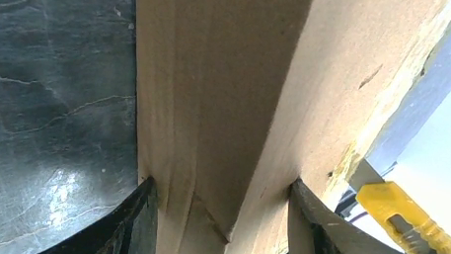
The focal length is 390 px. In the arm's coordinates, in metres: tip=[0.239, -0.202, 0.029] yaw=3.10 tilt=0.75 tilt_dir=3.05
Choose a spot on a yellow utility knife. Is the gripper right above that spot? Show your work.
Yellow utility knife: pixel (402, 217)
Going straight down, the gripper lands at: (223, 189)
Error right in the picture ≈ 0.059 m
Error up in the picture ≈ -0.026 m
Picture right, in the arm's axes = (cos(yaw), sin(yaw)) = (cos(3.10), sin(3.10)) = (-0.999, 0.042)
Picture up, in the arm's axes = (-sin(yaw), cos(yaw)) = (-0.042, -0.999)
Move = error right × picture right + error up × picture up = 0.059 × (-0.999, 0.042) + (-0.026) × (-0.042, -0.999) = (-0.058, 0.028) m
Goal = tip + move = (0.239, -0.202) + (-0.058, 0.028) = (0.181, -0.174) m
Length of the move = √((-0.058)² + 0.028²) = 0.064 m
Lined up (within 0.02 m)? 0.064 ≥ 0.02, so no
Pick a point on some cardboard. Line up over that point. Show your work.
Cardboard: pixel (292, 19)
Going straight down, the gripper lands at: (223, 189)
Error right in the picture ≈ -0.005 m, ignoring height (the point only appears right of the landing spot because of the viewpoint)
Error up in the picture ≈ 0.092 m
Picture right, in the arm's axes = (cos(yaw), sin(yaw)) = (cos(3.10), sin(3.10)) = (-0.999, 0.042)
Picture up, in the arm's axes = (-sin(yaw), cos(yaw)) = (-0.042, -0.999)
Move = error right × picture right + error up × picture up = -0.005 × (-0.999, 0.042) + 0.092 × (-0.042, -0.999) = (0.001, -0.092) m
Goal = tip + move = (0.239, -0.202) + (0.001, -0.092) = (0.240, -0.294) m
Length of the move = √(0.001² + (-0.092)²) = 0.092 m
Lined up before moving (within 0.02 m)? 0.092 ≥ 0.02, so no
